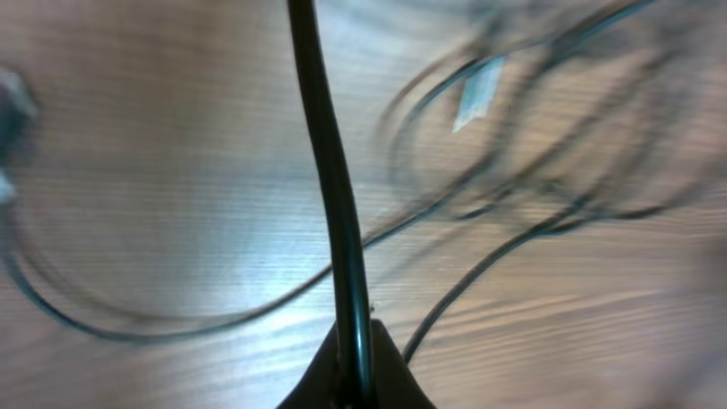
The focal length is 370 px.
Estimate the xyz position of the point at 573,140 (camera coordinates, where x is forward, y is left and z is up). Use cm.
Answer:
(21.5, -12.2, 3.8)

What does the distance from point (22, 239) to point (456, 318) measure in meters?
0.250

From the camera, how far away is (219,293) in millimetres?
207

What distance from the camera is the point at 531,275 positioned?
10.11 inches

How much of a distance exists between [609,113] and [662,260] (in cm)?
14.8

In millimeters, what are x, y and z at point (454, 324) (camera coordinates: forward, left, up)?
(261, -64, -85)

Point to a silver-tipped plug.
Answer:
(14,114)

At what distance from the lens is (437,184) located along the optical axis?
20.8cm

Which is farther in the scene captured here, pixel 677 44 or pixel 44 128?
pixel 677 44

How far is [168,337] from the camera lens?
0.213 metres

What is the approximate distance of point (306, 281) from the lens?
217mm

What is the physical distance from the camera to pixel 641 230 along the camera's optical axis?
0.262 metres

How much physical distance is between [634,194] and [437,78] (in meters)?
0.168

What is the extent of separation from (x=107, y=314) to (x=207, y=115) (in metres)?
0.125

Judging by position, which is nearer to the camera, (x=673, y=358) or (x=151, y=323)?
(x=151, y=323)

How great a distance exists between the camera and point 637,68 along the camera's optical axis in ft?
0.669

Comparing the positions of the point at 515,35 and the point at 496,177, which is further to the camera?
the point at 496,177

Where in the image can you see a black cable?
[331, 170]

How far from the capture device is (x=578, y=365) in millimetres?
319
